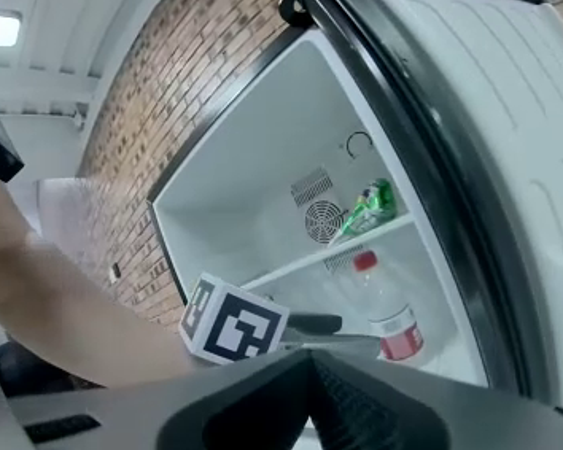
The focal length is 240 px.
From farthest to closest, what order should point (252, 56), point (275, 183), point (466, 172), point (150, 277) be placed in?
point (150, 277) > point (252, 56) > point (275, 183) > point (466, 172)

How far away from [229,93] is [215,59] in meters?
0.66

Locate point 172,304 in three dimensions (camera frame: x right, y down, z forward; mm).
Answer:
(-529, 379, 1095)

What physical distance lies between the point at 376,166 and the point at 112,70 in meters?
1.72

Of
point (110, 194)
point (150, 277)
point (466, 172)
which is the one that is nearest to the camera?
point (466, 172)

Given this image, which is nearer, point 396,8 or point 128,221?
point 396,8

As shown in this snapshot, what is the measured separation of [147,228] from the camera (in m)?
1.11

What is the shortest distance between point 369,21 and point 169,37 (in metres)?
1.18

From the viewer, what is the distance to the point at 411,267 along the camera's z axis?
0.35m

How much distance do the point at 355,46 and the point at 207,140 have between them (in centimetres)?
21.8

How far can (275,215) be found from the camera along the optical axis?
496mm

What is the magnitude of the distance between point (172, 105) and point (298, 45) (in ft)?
2.89

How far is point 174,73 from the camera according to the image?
0.87 meters

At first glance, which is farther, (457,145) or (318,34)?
(318,34)

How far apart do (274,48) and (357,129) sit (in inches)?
8.07

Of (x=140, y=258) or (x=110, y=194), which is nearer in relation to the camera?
(x=140, y=258)

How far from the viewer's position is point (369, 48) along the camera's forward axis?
12.3cm

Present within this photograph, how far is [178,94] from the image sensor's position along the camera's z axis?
2.814 feet

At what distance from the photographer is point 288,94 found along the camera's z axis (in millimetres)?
261

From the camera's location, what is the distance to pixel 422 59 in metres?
0.11

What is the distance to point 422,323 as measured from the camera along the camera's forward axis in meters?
0.35

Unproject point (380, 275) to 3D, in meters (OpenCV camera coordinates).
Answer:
(0.129, 0.067, 0.292)

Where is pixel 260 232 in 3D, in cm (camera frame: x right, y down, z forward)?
(-4.7, 1.7, 52.4)
